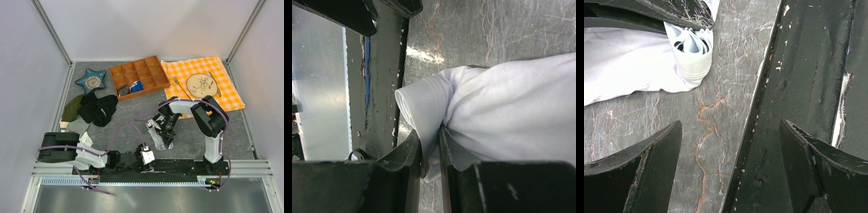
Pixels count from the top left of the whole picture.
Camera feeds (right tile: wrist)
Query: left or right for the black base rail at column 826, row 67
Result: right
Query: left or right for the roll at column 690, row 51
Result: left
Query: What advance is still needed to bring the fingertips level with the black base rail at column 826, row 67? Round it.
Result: 5 centimeters
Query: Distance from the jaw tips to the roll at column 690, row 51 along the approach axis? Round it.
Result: 5 centimeters
